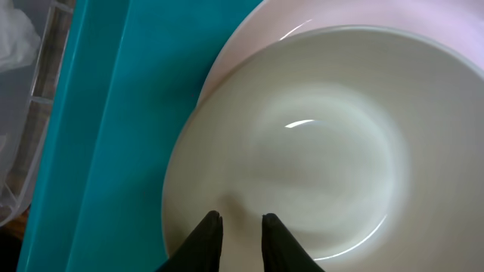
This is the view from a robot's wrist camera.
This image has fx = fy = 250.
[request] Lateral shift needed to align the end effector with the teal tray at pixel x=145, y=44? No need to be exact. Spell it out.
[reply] Left: five centimetres.
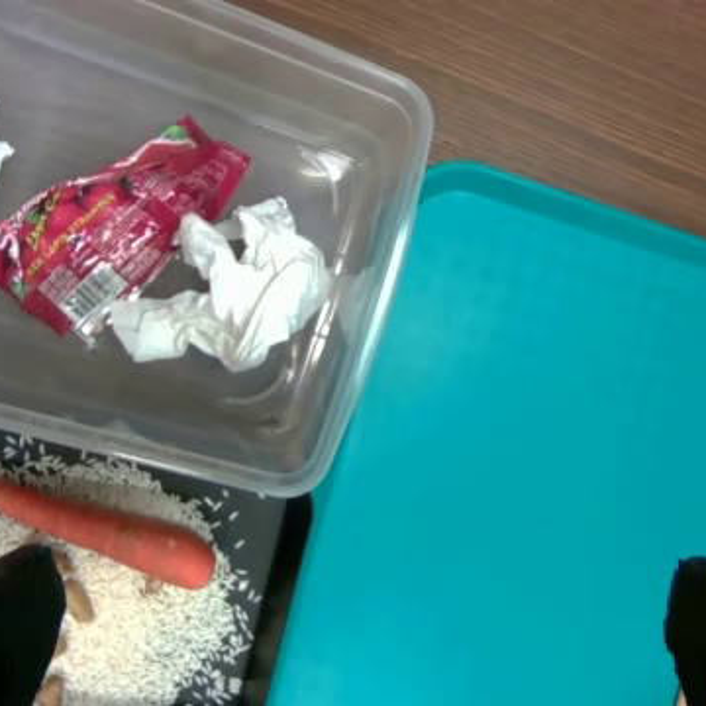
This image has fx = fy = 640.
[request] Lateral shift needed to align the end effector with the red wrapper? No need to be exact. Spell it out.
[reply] Left: fifteen centimetres.
